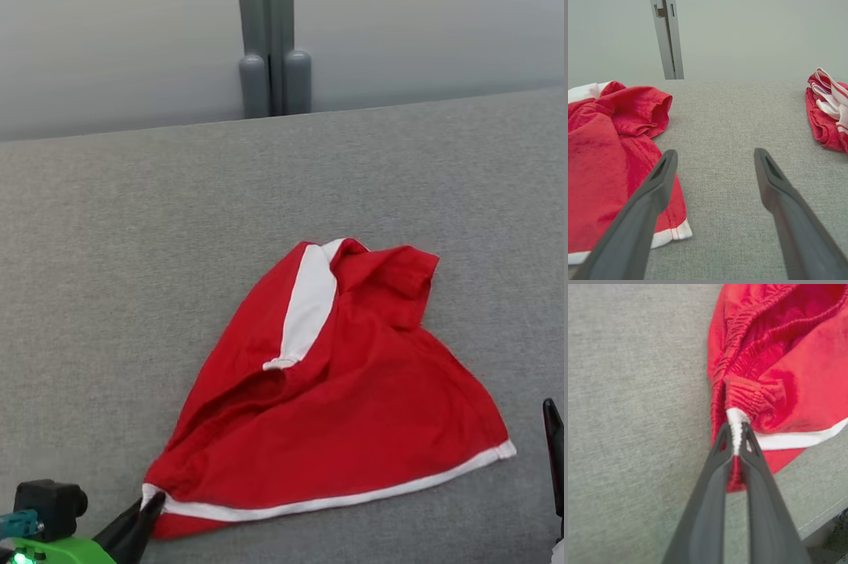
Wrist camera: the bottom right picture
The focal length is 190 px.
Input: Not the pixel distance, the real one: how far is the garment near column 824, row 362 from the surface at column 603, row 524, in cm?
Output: 19 cm
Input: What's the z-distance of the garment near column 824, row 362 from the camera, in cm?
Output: 15 cm
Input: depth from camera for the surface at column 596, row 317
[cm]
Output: 14 cm
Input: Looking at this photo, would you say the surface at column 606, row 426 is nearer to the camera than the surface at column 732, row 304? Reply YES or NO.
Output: YES
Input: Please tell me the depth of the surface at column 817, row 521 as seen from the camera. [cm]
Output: 14 cm
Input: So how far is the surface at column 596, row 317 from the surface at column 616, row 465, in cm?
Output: 11 cm
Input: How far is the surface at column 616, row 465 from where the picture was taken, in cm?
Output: 12 cm
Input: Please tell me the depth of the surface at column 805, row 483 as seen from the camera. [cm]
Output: 15 cm
